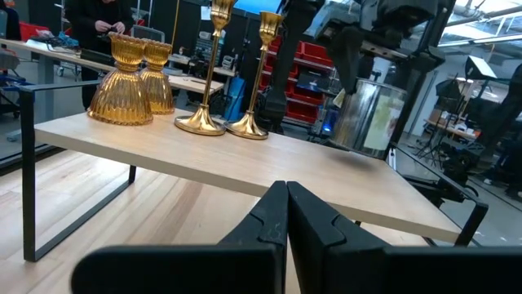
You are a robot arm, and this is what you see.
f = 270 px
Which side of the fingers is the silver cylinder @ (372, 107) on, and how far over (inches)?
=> Right by 5.1 inches
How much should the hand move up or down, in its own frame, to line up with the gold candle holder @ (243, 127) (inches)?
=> Down by 1.7 inches
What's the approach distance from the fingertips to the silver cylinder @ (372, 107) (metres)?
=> Around 0.239 metres
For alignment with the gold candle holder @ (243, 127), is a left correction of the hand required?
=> Yes
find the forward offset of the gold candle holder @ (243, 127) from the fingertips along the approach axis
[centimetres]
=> Around 26.1 centimetres
